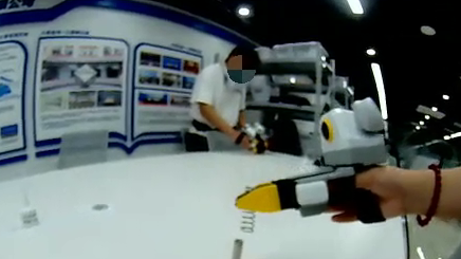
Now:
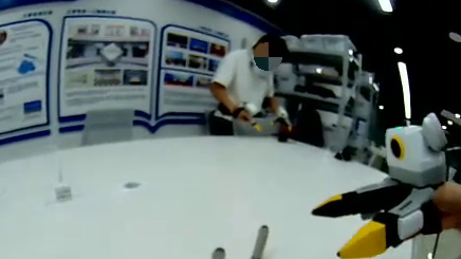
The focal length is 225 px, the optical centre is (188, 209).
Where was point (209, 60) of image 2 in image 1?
[183, 77]
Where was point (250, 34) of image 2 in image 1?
[222, 48]
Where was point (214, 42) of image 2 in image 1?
[187, 59]
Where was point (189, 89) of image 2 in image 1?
[164, 108]
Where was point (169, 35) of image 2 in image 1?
[142, 54]
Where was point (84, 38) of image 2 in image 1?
[58, 60]
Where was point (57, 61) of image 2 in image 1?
[32, 84]
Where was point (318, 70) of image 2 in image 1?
[292, 79]
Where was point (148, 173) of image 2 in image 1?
[118, 194]
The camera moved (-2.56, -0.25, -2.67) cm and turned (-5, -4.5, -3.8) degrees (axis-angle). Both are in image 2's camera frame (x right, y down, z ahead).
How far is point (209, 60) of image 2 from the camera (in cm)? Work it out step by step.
Same point in image 1: (183, 77)
Lens distortion: too large to triangulate
Estimated depth ≈ 225.9 cm
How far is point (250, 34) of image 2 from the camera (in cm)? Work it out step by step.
Same point in image 1: (222, 48)
Lens distortion: too large to triangulate
Estimated depth ≈ 235.0 cm
